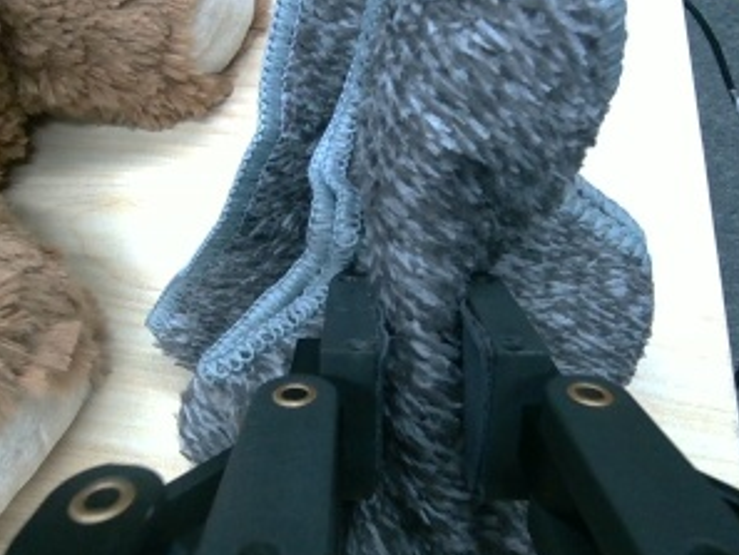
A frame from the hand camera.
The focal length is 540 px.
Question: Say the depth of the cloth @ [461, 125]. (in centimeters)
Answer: 7.6 cm

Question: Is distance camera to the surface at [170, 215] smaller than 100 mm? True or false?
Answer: false

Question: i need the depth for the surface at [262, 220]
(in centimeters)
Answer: 13.0 cm

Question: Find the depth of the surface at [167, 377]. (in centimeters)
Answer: 16.2 cm

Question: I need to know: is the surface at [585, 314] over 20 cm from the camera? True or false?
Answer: false

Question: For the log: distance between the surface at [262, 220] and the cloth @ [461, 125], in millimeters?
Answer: 67 mm

